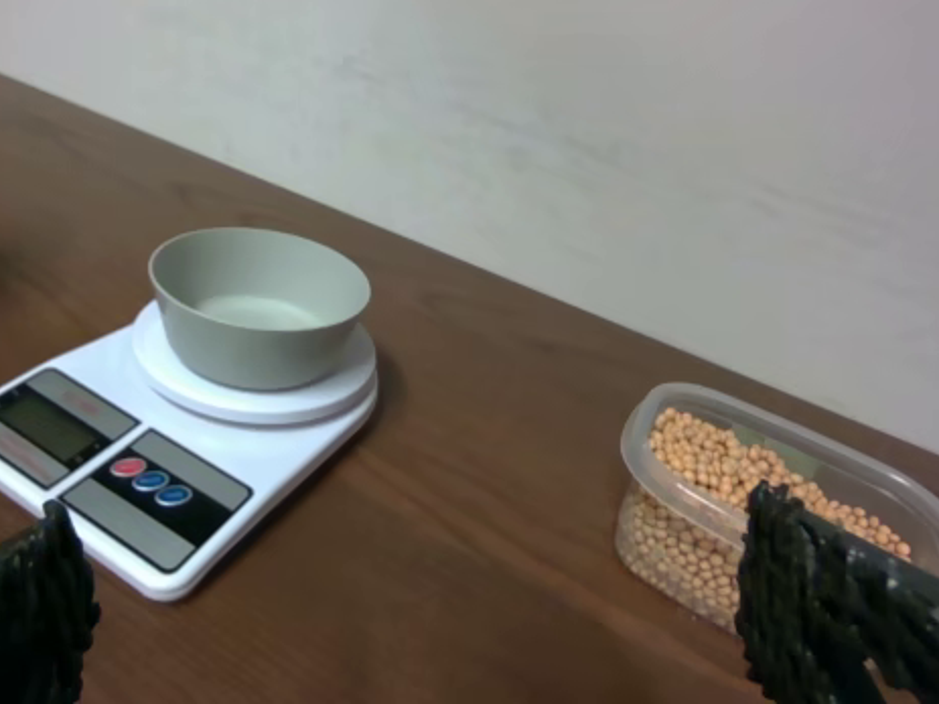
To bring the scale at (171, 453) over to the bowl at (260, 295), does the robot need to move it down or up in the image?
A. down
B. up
B

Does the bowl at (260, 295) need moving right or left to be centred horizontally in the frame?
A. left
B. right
B

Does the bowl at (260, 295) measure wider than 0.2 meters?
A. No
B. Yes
A

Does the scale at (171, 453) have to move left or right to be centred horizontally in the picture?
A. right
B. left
A

